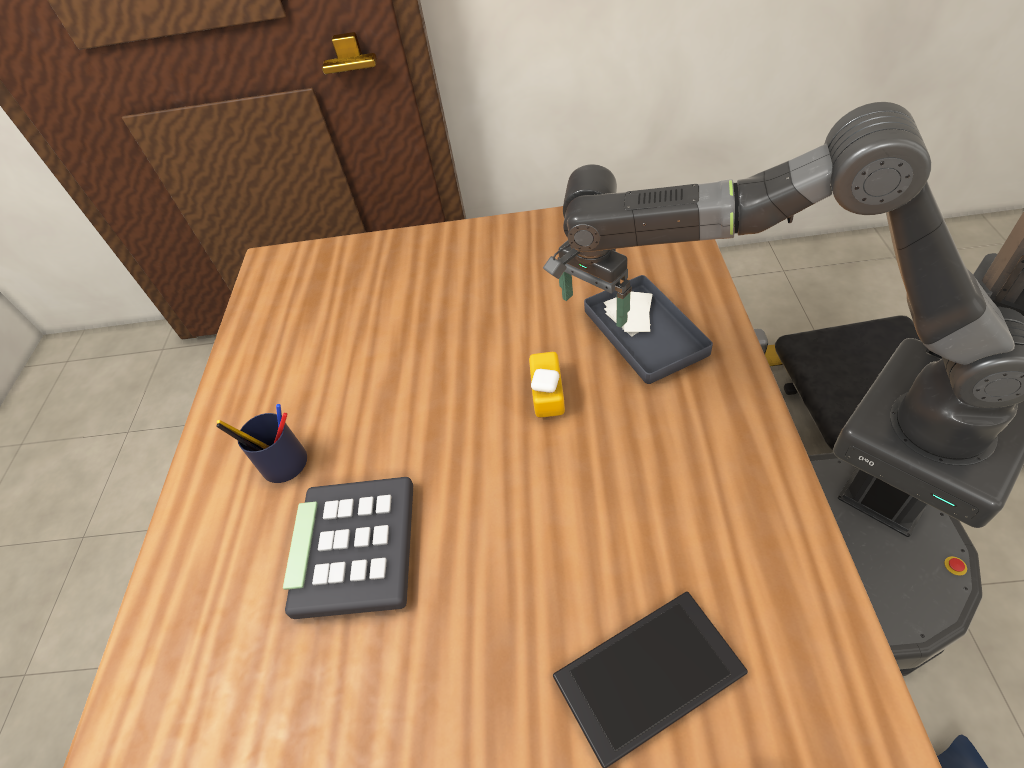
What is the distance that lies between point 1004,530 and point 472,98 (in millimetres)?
2141

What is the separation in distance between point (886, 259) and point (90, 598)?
319.5cm

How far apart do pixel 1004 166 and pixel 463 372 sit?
2.514 m

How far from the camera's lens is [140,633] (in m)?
1.045

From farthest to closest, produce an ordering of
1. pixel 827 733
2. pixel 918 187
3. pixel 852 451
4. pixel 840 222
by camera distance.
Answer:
pixel 840 222
pixel 852 451
pixel 827 733
pixel 918 187

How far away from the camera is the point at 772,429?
1149mm

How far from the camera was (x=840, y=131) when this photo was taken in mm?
744

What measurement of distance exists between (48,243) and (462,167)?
67.95 inches

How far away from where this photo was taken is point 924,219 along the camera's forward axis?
0.752 m

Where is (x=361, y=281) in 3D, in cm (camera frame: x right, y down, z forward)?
(-38.4, -26.2, 157.2)

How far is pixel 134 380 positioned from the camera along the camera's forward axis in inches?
103.09

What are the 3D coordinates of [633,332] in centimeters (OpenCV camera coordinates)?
(26.5, -11.2, 134.0)

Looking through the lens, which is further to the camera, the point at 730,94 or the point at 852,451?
the point at 730,94

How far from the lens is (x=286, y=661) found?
98.6 cm

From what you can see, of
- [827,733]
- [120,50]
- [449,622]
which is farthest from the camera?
[120,50]

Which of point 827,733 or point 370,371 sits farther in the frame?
point 370,371

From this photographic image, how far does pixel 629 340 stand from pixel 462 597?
64.0 centimetres

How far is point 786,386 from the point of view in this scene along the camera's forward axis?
214.0 cm

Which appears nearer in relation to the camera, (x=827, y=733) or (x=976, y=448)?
(x=827, y=733)

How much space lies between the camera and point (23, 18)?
68.13 inches

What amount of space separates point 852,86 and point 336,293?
1.951 m

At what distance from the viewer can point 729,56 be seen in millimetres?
2081

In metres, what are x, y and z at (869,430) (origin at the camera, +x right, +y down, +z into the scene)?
(0.639, 0.083, 1.101)
